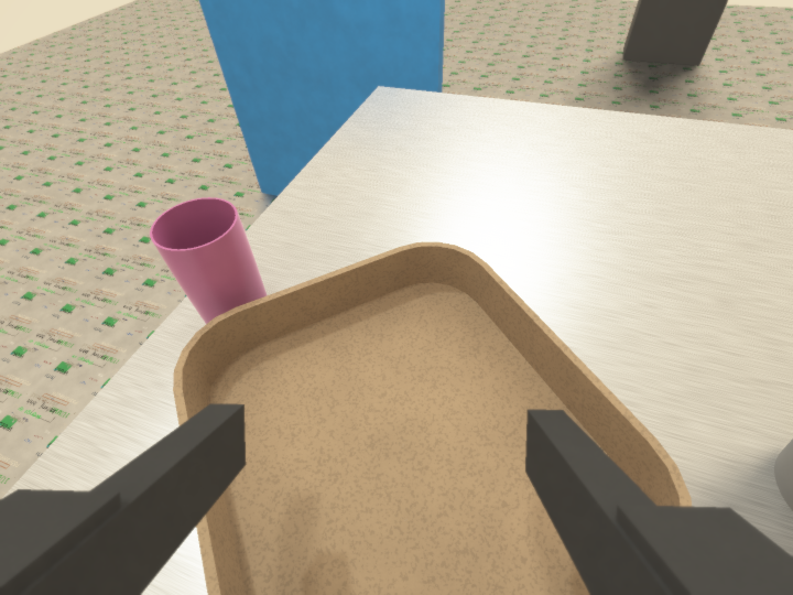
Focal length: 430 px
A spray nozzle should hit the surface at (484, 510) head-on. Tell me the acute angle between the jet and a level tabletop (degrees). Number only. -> 90
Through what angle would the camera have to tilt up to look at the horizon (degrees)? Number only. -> 48
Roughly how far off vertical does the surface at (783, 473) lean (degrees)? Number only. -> 8
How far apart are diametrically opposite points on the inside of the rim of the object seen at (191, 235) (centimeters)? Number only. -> 4.7
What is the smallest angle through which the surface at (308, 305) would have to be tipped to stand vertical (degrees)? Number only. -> 0
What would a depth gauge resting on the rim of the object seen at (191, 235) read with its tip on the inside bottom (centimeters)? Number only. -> 7.4
